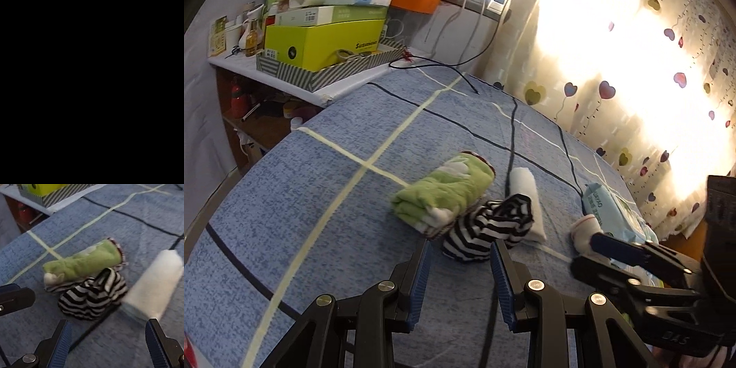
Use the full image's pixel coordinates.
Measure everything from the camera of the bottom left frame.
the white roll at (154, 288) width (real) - 1.8 inches
